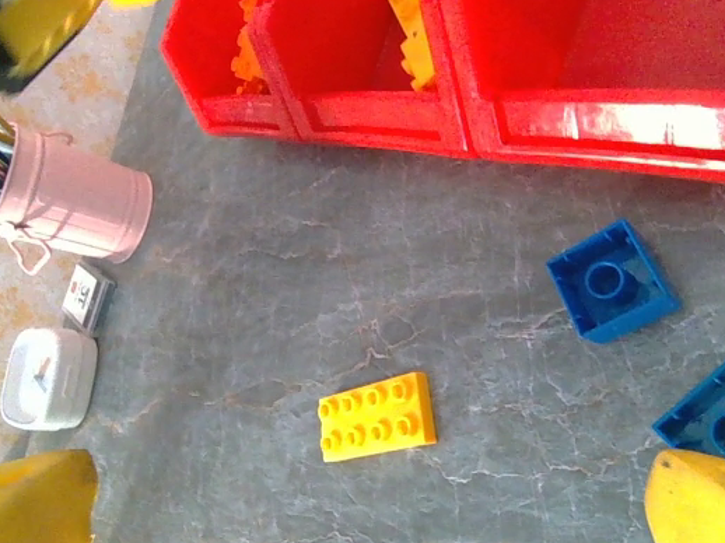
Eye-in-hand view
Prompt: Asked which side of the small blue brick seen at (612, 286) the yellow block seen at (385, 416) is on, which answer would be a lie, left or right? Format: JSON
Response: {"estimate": "right"}

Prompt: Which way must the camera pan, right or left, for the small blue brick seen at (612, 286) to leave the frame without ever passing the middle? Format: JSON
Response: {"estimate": "left"}

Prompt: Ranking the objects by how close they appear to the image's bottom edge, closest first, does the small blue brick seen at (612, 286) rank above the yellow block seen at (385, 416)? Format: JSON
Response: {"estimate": "no"}

